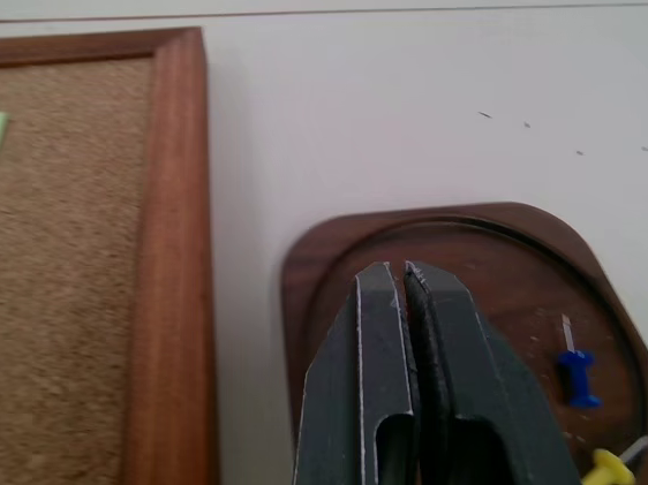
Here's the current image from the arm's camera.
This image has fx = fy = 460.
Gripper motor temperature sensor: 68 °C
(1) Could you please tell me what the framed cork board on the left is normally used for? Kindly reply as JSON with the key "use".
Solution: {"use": "pinning up notes and papers"}
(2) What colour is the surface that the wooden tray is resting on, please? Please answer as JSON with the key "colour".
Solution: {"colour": "white"}
(3) Estimate the camera's range to the blue pushpin at column 580, row 376. (in mm) Number only.
Solution: 116
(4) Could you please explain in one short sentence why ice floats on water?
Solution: Ice floats because it is less dense than liquid water.
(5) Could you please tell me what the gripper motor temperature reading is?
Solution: 68 °C
(6) Next, the distance between the blue pushpin at column 580, row 376 and the yellow pushpin at column 609, row 469. (in mm) Number only.
Solution: 22
(7) Which is closer to the camera if you compare the yellow pushpin at column 609, row 469 and point column 25, row 135?
Solution: yellow pushpin at column 609, row 469
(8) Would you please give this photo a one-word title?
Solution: Pushpins
